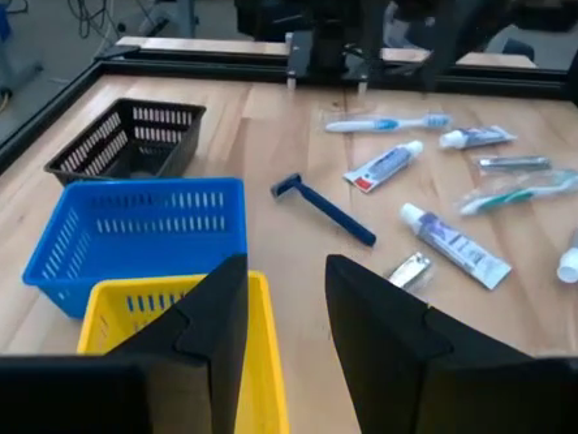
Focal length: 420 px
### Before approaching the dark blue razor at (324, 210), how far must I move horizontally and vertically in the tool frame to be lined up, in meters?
Right: 0.060 m, down: 0.089 m

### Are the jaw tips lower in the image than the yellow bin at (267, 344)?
No

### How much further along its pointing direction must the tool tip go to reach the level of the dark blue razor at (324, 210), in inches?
11.1 in

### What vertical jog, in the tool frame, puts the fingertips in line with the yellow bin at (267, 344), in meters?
Down: 0.107 m

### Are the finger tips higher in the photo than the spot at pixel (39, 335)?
Yes

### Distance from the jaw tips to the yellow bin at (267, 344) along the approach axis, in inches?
4.2 in

